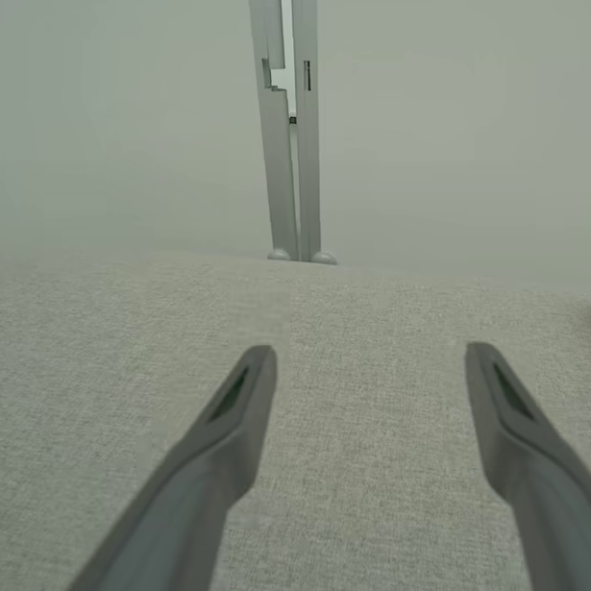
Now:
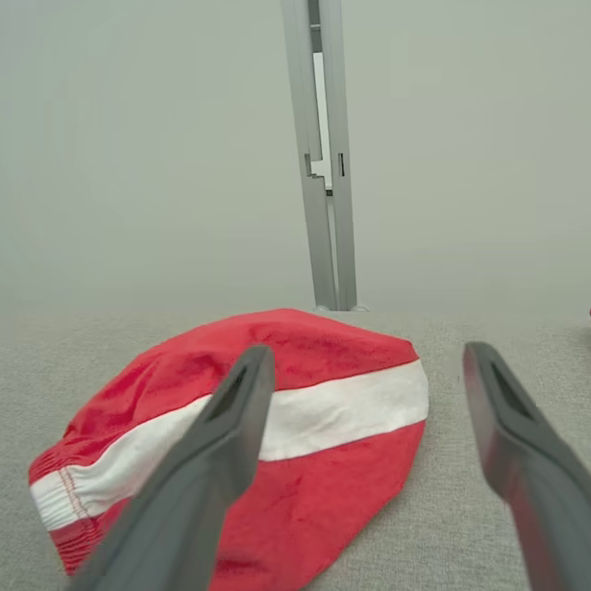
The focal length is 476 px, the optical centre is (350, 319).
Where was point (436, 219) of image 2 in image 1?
[419, 154]
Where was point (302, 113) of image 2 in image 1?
[261, 5]
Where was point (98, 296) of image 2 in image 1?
[18, 221]
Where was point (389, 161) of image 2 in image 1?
[367, 77]
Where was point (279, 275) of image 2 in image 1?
[230, 209]
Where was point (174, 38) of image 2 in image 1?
out of view
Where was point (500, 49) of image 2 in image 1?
out of view
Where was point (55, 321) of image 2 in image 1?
out of view
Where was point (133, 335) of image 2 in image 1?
[9, 280]
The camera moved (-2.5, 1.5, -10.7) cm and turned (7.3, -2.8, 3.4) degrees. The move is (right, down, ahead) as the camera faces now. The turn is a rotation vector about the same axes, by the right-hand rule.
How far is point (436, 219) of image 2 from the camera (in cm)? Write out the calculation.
Same point in image 1: (419, 154)
Lens distortion: small
With the camera's turn undone = (419, 154) rotated by (-7.3, 2.8, -3.4) degrees = (432, 214)
Parallax in y = 214 - 219 = -5 px, too small to triangulate
Depth by eye ≈ 76.4 cm
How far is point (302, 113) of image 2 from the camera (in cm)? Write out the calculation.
Same point in image 1: (261, 5)
Lens distortion: small
With the camera's turn undone = (261, 5) rotated by (-7.3, 2.8, -3.4) degrees = (275, 92)
Parallax in x = 275 - 302 = -27 px
Pixels from centre = 275 - 350 = -75 px
Depth = (focal length · move right - pixels from centre · move ahead) / parallax = (476 · (-2.5) - (-75) · (-10.7)) / (-27) = (-1190 - 802.5) / (-27) = -1992.5 / (-27) = 73.8 cm
